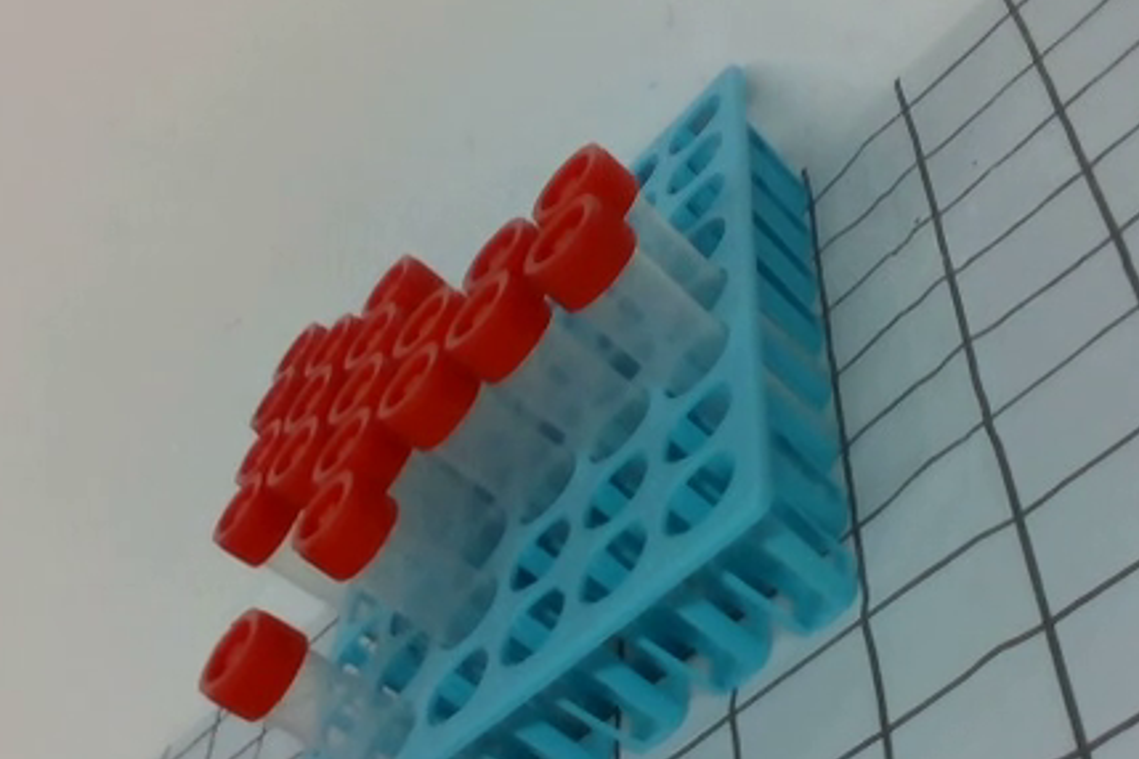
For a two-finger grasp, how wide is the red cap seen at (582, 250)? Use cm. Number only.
2.6
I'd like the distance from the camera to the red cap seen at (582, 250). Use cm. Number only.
40.3
